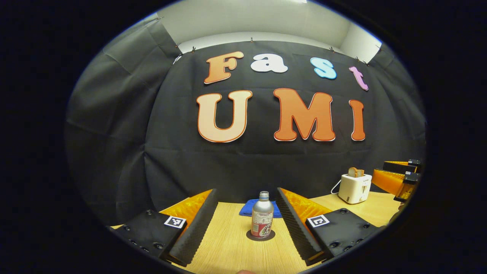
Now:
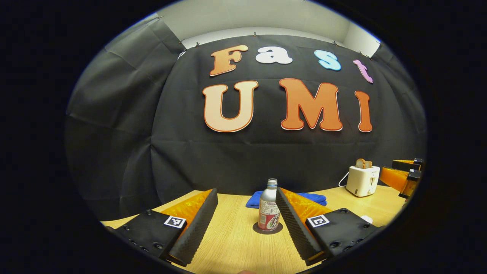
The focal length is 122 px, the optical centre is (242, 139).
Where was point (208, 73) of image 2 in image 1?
[203, 81]
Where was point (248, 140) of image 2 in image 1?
[241, 151]
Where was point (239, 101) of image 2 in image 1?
[232, 111]
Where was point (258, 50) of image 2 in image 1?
[254, 57]
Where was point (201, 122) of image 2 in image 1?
[195, 132]
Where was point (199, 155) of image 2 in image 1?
[193, 164]
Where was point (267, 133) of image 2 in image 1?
[260, 144]
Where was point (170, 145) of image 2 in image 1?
[164, 153]
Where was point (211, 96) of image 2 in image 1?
[205, 105]
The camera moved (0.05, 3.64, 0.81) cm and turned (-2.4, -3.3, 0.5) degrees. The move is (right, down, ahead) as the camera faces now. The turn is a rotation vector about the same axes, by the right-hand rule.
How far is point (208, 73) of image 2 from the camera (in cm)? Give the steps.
Match in image 1: (203, 81)
Lens distortion: too large to triangulate
Depth by eye ≈ 74.0 cm
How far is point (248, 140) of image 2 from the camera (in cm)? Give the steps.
Match in image 1: (241, 151)
Lens distortion: small
Corrected for the turn = (241, 151) rotated by (2.4, 3.3, -0.5) degrees = (248, 146)
Parallax in y = 146 - 140 = 6 px, too small to triangulate
Depth by eye ≈ 66.1 cm
